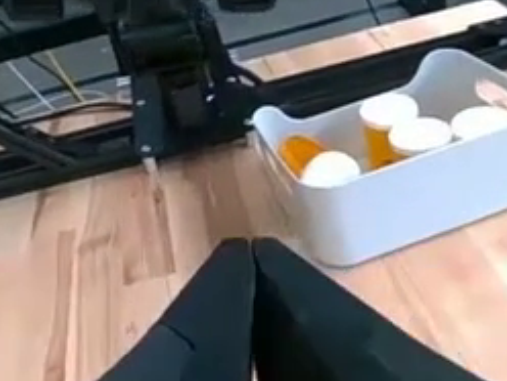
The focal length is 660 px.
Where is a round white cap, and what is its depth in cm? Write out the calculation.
Position in the image: (332, 168)
Edge pixels: (300, 178), (355, 160)
Size in the image = sqrt((355 - 300)^2 + (178 - 160)^2) = 58 px
Real size ≈ 4.0 cm
Distance = focal length * real size / size in the image = 660 * 4.0 / 58 = 45.5 cm
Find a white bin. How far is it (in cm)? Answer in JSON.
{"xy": [450, 187], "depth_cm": 46.8}
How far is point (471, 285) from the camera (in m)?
0.445
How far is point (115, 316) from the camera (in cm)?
50.0
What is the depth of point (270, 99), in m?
0.687
